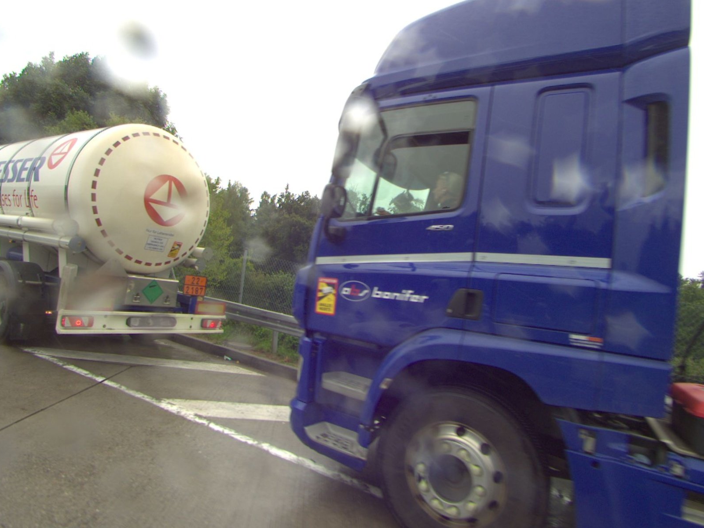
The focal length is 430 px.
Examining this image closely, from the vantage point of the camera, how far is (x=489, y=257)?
8.26ft

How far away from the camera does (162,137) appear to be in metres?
5.98

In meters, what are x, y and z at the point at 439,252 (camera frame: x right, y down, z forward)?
(0.52, -0.06, 2.65)

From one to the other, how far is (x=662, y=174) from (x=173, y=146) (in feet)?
18.9

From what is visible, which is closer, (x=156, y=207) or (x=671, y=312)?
(x=671, y=312)

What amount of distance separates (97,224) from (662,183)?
5.72m

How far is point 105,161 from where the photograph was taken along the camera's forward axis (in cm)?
536

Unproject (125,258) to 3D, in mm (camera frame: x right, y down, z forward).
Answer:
(-3068, -75, 5700)

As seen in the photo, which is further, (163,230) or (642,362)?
(163,230)

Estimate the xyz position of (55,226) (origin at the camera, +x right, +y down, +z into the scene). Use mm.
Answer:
(-3731, -454, 5259)

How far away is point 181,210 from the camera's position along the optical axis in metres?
6.09

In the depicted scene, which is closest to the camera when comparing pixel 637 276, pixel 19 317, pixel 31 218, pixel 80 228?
pixel 637 276

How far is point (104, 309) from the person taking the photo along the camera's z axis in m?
5.14

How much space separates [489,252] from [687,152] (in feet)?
3.28

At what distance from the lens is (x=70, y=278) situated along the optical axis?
524 cm

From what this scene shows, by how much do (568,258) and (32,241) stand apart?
6633mm

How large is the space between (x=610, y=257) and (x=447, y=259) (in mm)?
821

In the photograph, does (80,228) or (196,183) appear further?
(196,183)

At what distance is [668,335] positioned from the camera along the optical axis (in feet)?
7.02

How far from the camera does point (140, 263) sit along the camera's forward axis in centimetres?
584

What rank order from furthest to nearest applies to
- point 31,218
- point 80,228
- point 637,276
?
point 31,218, point 80,228, point 637,276

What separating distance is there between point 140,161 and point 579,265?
5362 millimetres

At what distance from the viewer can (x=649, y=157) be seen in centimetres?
234
